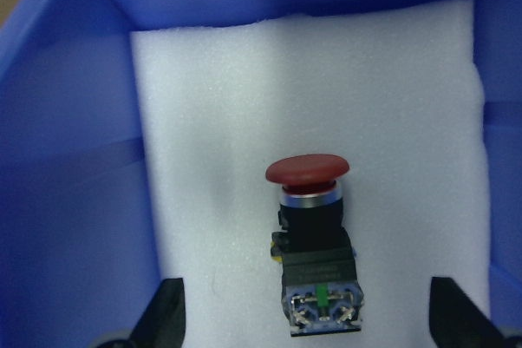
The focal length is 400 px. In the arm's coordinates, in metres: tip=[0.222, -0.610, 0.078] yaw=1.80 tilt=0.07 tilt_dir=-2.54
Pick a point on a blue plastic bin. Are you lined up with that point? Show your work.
Blue plastic bin: pixel (80, 274)
Where the gripper would land: (309, 269)
Offset right in the image ≈ -0.083 m
Offset up in the image ≈ 0.012 m
Image right, in the arm's axes = (cos(yaw), sin(yaw)) = (cos(1.80), sin(1.80)) = (-0.227, 0.974)
Image up, in the arm's axes = (-sin(yaw), cos(yaw)) = (-0.974, -0.227)
Move = offset right × image right + offset up × image up = -0.083 × (-0.227, 0.974) + 0.012 × (-0.974, -0.227) = (0.007, -0.084) m
New position = tip + move = (0.222, -0.610) + (0.007, -0.084) = (0.229, -0.694) m
Distance to move = √(0.007² + (-0.084)²) = 0.084 m
Lined up (within 0.02 m)? 0.084 ≥ 0.02, so no
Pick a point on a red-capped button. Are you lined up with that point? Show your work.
Red-capped button: pixel (310, 174)
Where the gripper would land: (309, 269)
Offset right in the image ≈ 0.001 m
Offset up in the image ≈ 0.043 m
Image right, in the arm's axes = (cos(yaw), sin(yaw)) = (cos(1.80), sin(1.80)) = (-0.227, 0.974)
Image up, in the arm's axes = (-sin(yaw), cos(yaw)) = (-0.974, -0.227)
Move = offset right × image right + offset up × image up = 0.001 × (-0.227, 0.974) + 0.043 × (-0.974, -0.227) = (-0.042, -0.009) m
New position = tip + move = (0.222, -0.610) + (-0.042, -0.009) = (0.180, -0.619) m
Distance to move = √((-0.042)² + (-0.009)²) = 0.043 m
Lined up (within 0.02 m)? 0.043 ≥ 0.02, so no
